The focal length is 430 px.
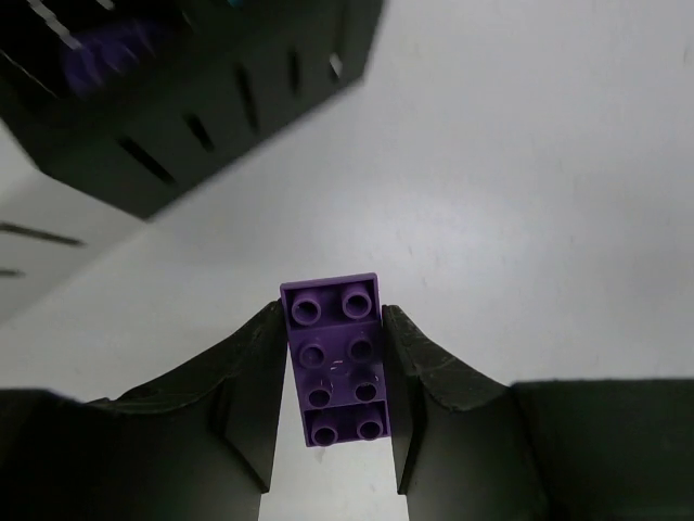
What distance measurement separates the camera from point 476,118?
0.330 meters

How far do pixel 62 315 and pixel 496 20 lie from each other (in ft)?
1.288

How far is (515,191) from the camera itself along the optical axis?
12.94 inches

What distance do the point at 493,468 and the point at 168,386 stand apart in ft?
0.196

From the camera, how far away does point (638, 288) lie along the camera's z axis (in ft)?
1.097

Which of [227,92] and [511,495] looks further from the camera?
[227,92]

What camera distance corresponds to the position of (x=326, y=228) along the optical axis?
310 millimetres

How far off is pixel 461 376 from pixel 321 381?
2.84 inches

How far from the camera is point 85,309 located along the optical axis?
0.942 feet

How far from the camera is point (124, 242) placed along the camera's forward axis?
11.52 inches

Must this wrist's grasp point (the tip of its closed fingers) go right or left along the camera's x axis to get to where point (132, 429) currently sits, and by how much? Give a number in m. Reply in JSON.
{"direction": "left", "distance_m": 0.018}

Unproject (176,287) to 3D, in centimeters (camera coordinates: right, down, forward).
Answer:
(-12.1, 1.4, 29.5)

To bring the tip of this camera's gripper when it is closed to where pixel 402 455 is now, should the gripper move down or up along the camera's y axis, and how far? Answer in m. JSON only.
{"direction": "down", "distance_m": 0.024}

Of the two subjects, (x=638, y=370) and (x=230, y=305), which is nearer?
(x=230, y=305)

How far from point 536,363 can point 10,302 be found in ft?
1.183

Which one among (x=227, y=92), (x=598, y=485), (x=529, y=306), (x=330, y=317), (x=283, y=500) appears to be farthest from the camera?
(x=529, y=306)

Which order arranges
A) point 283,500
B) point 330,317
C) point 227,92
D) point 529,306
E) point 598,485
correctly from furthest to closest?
point 529,306
point 283,500
point 227,92
point 330,317
point 598,485

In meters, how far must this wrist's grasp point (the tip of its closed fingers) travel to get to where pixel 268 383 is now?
0.043

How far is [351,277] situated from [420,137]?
0.702 ft

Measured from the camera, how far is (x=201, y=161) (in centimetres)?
26.5

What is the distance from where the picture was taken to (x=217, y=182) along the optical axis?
303 millimetres

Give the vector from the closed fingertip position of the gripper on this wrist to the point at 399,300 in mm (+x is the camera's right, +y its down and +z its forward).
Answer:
(42, 8, 163)

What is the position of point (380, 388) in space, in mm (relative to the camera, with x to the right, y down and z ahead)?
(11, 42, 148)

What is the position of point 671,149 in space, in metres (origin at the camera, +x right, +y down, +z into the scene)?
(0.266, -0.097, 0.347)

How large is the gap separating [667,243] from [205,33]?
0.367 metres

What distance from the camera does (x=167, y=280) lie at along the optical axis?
29.5cm
